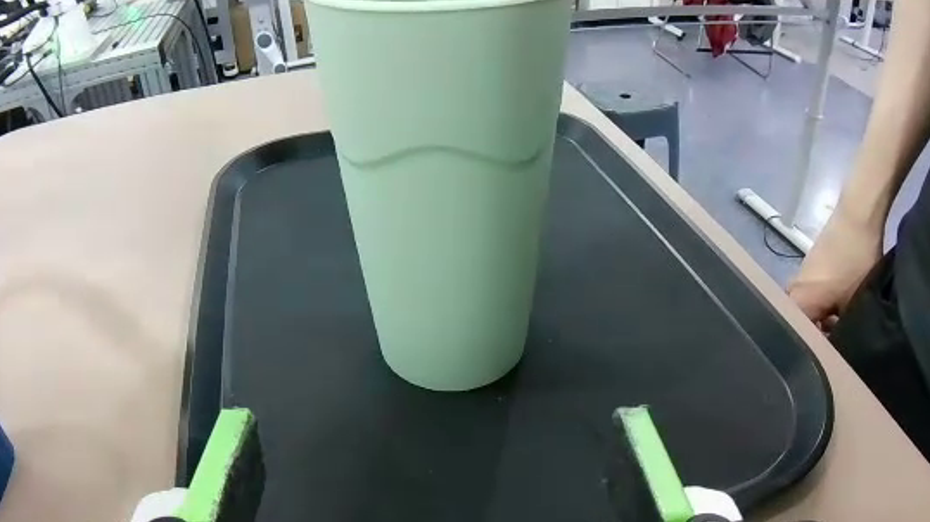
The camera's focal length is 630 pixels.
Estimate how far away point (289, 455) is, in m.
0.229
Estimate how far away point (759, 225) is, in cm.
186.0
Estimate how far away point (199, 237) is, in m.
0.367
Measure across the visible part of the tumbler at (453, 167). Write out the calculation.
Actual size ≈ 7.3 cm
Opposite edges: (343, 187), (554, 149)
Apparent size = √((554 − 343)² + (187 − 149)²) = 214 px
